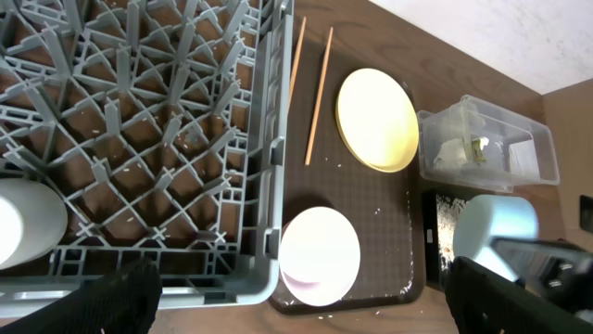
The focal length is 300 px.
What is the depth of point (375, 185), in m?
0.505
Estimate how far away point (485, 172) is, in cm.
54.4
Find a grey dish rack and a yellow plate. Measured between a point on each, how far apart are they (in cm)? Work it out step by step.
Grey dish rack: pixel (145, 82), depth ≈ 34.8 cm
Yellow plate: pixel (375, 115), depth ≈ 53.2 cm
Gap across the image ≈ 31.5 cm
Depth gap = 53.2 - 34.8 = 18.4 cm
Distance = √(gap across the image² + depth gap²) = √(31.5² + 18.4²) = 36.5 cm
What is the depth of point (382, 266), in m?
0.478
